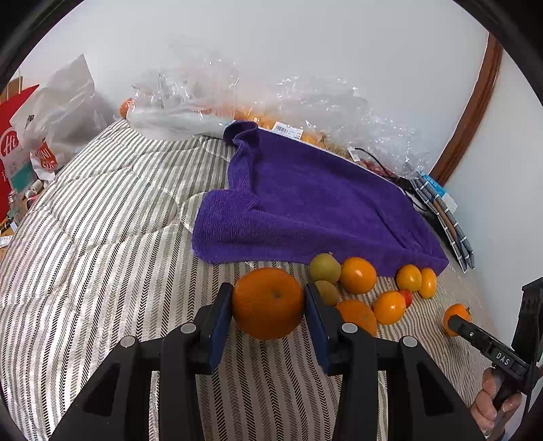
(1) Are the camera and the green fruit at 325,268 separated by more than 0.2 m?
Solution: No
(2) am i right that the striped bedcover at 102,254 is further from camera than the purple towel at 305,204
Solution: No
(3) I want to know how far pixel 401,288 is from the camera.
Solution: 0.199 m
(4) Can you estimate how far the purple towel at 305,204 is from the striped bedcover at 102,254?
Solution: 0.216 m
(5) Next: depth of pixel 420,253 minus depth of pixel 175,245.
Solution: 0.055 m
(6) whats closer to the camera pixel 271,133 or pixel 283,342
Solution: Pixel 283,342
(7) what depth is pixel 264,141 at
Solution: 0.291 m
